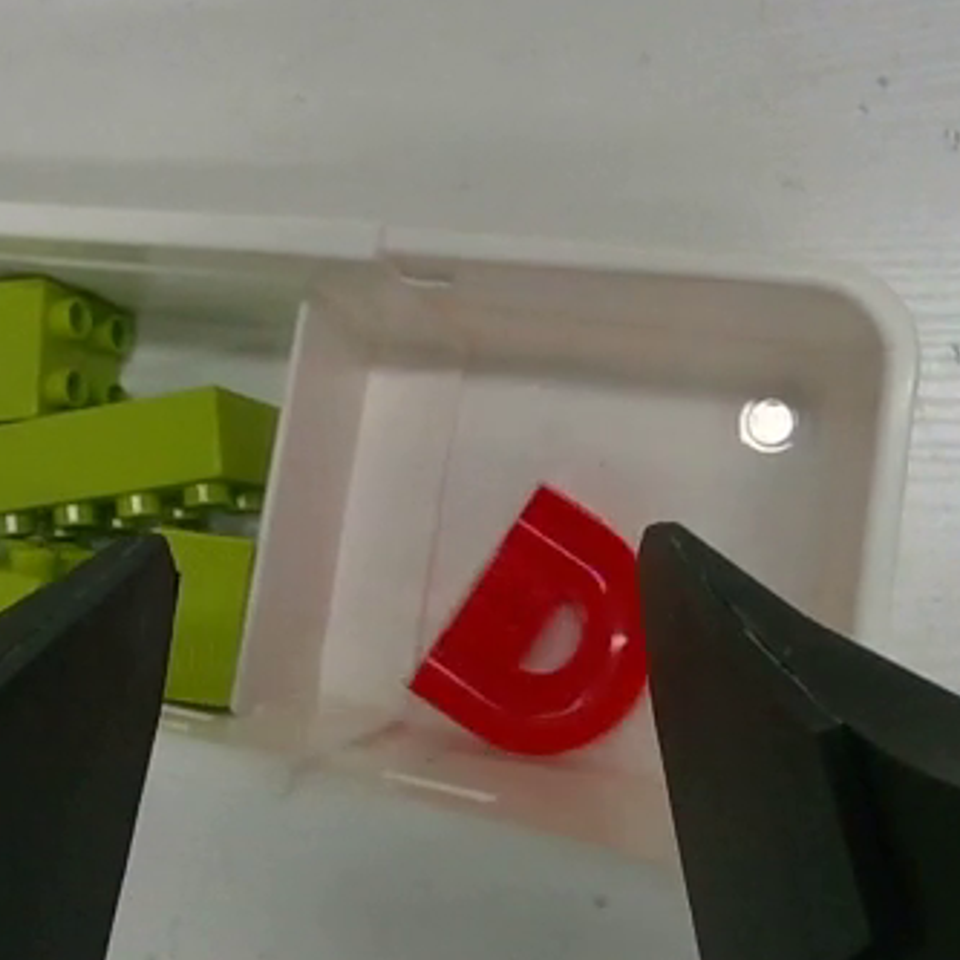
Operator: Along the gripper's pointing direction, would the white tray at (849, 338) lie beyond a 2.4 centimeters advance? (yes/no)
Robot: Yes
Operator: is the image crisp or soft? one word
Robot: soft
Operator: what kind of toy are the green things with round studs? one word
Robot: bricks
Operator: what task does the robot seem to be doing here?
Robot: sorting toy pieces into tray compartments
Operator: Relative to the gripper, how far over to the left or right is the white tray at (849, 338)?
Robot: 7.1 centimeters right
